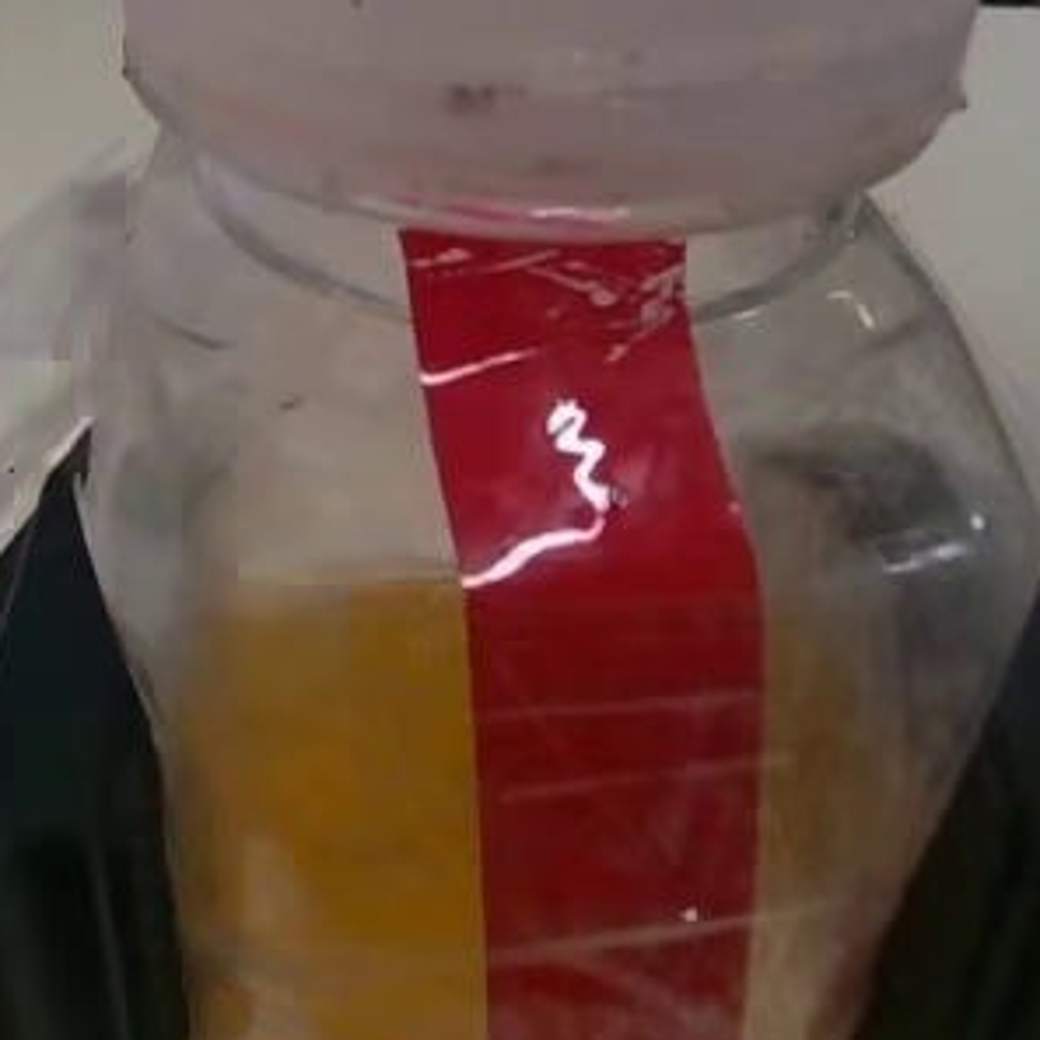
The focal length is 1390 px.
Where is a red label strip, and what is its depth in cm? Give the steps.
Location: (604, 548)
Edges: (472, 685), (761, 657)
Apparent size = sqrt((761 - 472)**2 + (685 - 657)**2) = 290 px
Actual size ~ 1.2 cm
Distance from the camera = focal length * actual size / apparent size = 1390 * 1.2 / 290 = 5.8 cm
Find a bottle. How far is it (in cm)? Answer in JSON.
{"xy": [495, 656], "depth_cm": 5.6}
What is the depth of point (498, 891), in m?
0.060
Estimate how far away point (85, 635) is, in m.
0.069
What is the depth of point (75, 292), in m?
0.389
